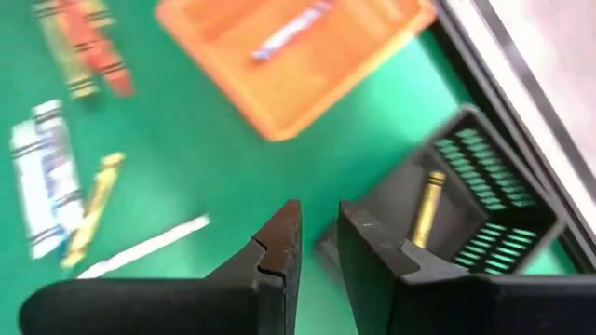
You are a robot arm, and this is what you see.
(1) What side-to-side motion aligns the claw with the orange basket at pixel (282,89), in mm? Answer in JSON. Count right as positive.
Solution: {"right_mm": -22}
(2) What distance along the pointing axis separates the jaws from the orange basket at pixel (282,89), in mm? Answer in JSON.
Solution: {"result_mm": 159}
